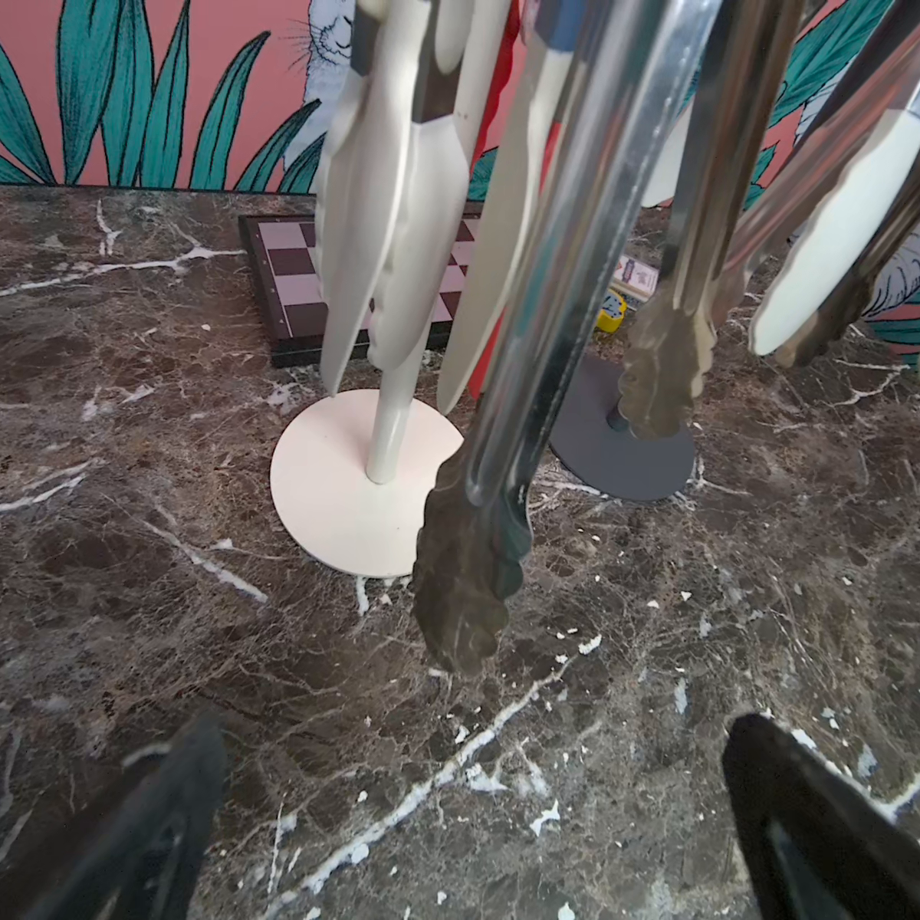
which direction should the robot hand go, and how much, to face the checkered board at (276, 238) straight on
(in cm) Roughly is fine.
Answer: 16 centimetres left and 4 centimetres up
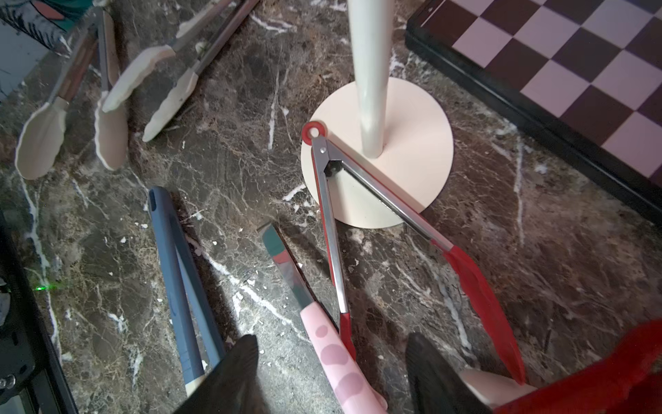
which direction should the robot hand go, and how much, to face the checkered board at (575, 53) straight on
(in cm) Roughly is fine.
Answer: 18 centimetres right and 11 centimetres up
